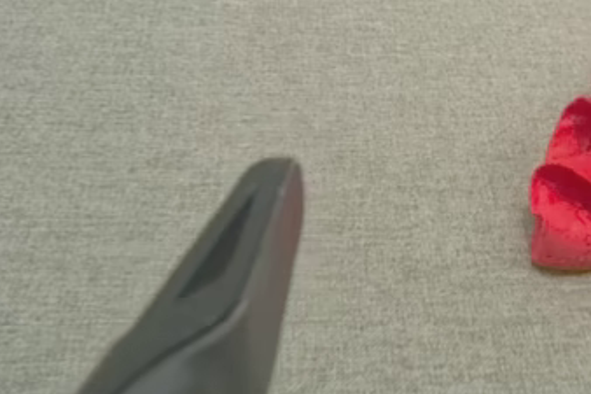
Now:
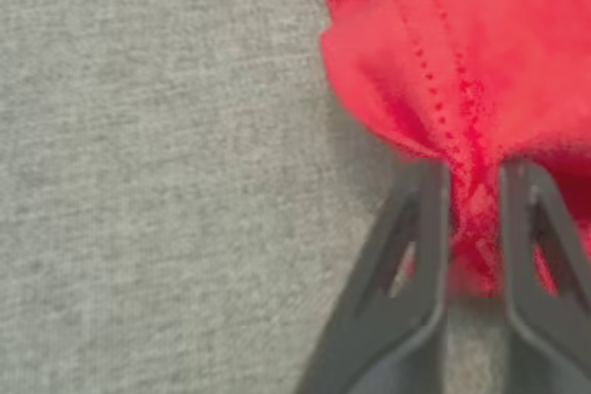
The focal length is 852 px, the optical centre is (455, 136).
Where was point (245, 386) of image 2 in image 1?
[387, 164]
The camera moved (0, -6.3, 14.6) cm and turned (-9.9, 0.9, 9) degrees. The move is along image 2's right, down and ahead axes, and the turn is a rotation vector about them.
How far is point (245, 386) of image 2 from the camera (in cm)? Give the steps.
In image 1: (387, 164)
Lens distortion: small
Corrected for the turn = (387, 164) rotated by (9.9, -0.9, -9) degrees = (367, 28)
Disparity in y = 28 − 386 = -358 px
Pixels from centre = 28 − 136 = -108 px
Depth = (focal length × move down − pixels from centre × move ahead) ÷ disparity = (852 × (-6.3) − (-108) × 14.6) ÷ (-358) = (-5367.6 − (-1576.8)) ÷ (-358) = -3790.8 ÷ (-358) = 10.6 cm
